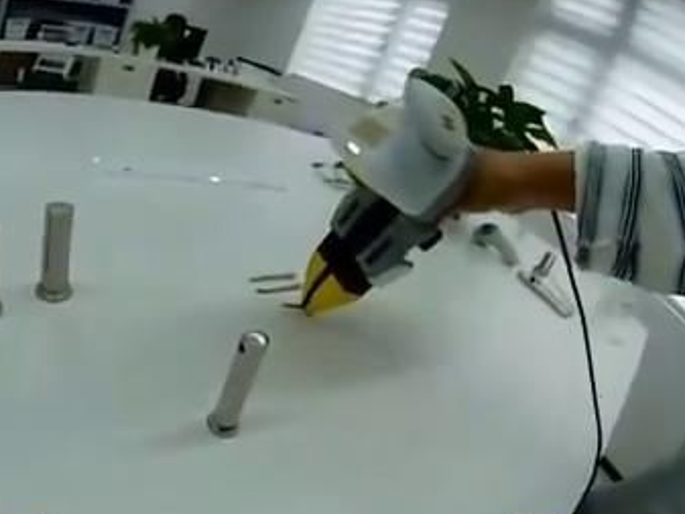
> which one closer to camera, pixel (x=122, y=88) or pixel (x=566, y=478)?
pixel (x=566, y=478)
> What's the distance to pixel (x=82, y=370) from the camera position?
about 8.0 inches
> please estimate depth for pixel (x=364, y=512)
about 8.0 inches
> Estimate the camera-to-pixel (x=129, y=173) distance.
about 19.5 inches
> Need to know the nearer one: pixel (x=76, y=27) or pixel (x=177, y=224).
pixel (x=177, y=224)
